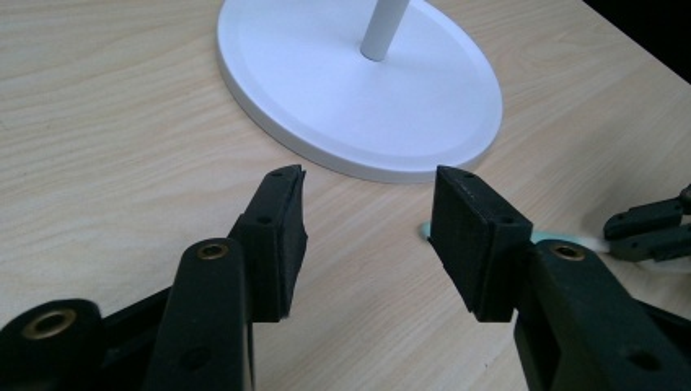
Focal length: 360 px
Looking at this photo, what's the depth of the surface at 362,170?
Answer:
19.9 cm
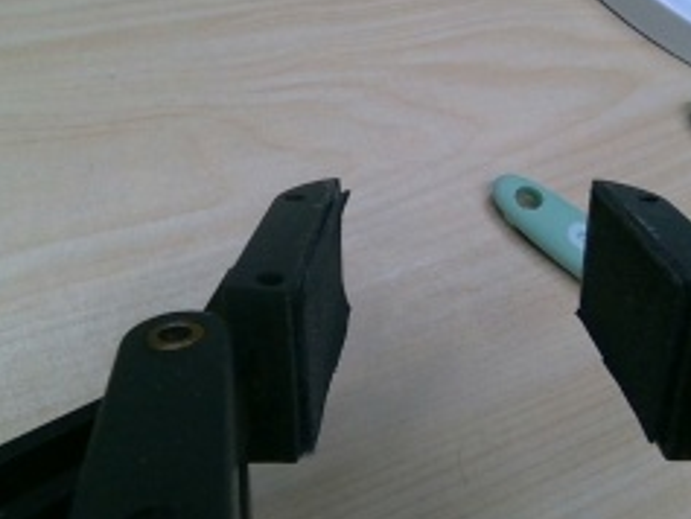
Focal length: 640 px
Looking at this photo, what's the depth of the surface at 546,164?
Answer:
16.5 cm
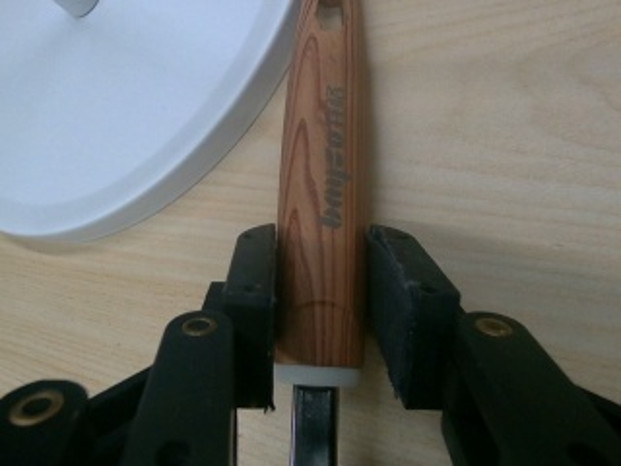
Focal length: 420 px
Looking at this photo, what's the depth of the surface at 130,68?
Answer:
15.4 cm
